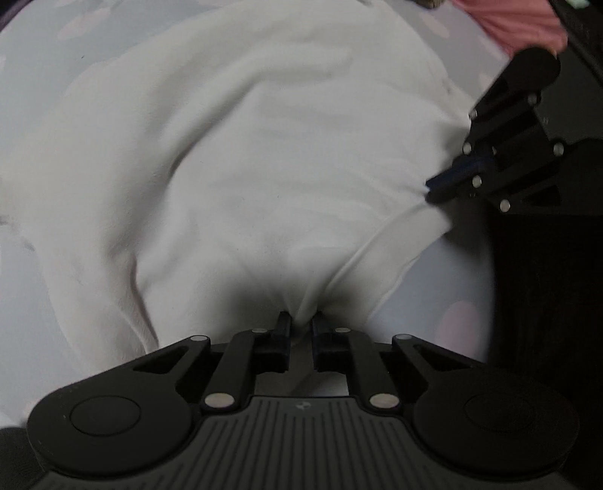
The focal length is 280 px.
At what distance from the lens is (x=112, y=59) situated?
17.5 cm

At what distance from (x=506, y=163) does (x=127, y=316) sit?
0.276 meters

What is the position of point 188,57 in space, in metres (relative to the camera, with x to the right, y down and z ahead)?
(-0.097, -0.164, 0.181)

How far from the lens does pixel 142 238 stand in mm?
158

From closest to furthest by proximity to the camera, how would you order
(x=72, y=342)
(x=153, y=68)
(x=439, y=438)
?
(x=439, y=438), (x=72, y=342), (x=153, y=68)

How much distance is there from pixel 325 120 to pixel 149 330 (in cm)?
19.8

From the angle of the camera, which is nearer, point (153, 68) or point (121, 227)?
point (121, 227)

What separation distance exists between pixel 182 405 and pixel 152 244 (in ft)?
0.423

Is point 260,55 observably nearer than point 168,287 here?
No

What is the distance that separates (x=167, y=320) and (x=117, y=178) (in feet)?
0.312

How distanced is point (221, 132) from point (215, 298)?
0.376ft

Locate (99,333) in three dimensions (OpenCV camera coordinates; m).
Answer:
(-0.125, 0.050, 0.134)

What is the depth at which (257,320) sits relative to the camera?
0.165 meters

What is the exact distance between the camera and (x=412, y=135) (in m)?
0.223

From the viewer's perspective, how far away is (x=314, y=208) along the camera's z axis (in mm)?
181

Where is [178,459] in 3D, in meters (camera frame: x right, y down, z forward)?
(-0.024, 0.041, 0.040)

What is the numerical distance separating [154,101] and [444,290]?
0.275m

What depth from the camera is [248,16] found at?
0.195 metres

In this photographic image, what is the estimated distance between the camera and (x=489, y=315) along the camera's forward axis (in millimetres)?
219

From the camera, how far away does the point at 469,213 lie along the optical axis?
23.4 centimetres

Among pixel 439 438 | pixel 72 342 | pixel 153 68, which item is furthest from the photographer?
pixel 153 68

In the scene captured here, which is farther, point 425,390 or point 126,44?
point 126,44

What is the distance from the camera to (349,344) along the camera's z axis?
3.67 inches
